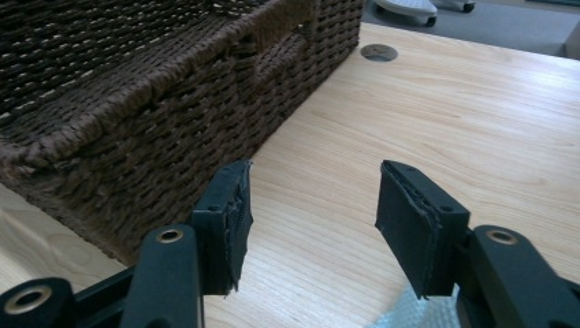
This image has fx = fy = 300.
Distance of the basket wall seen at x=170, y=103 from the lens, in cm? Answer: 16.6 cm.
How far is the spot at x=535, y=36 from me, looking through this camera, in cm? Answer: 161.0 cm.
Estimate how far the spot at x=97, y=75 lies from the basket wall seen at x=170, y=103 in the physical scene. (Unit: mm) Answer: 273 mm.
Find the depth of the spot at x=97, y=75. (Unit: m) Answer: 0.366 m.
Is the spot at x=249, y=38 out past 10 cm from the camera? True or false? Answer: True.
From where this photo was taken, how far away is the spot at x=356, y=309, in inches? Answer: 7.3 in.
